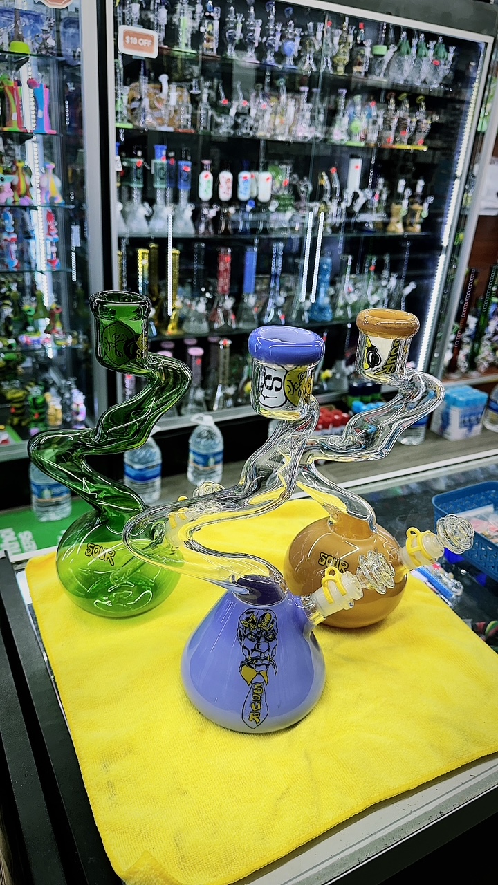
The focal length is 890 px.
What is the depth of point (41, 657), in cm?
77.3
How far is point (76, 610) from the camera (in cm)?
80.9
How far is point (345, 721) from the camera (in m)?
0.730
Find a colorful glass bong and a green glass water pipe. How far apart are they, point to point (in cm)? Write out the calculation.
Colorful glass bong: pixel (164, 540), depth ≈ 72.3 cm
Green glass water pipe: pixel (108, 499), depth ≈ 80.5 cm
Gap across the image ≈ 6.5 cm
Depth gap = 80.5 − 72.3 = 8.2 cm
Total distance = √(gap across the image² + depth gap²) = √(6.5² + 8.2²) = 10.5 cm
